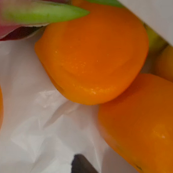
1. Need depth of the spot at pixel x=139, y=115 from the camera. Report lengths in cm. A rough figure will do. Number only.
15
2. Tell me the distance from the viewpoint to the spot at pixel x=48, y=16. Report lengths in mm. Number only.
106
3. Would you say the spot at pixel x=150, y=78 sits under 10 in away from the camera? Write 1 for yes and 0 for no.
1
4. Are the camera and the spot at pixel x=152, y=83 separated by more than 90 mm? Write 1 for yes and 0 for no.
1
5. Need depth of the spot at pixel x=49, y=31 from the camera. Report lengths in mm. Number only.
140
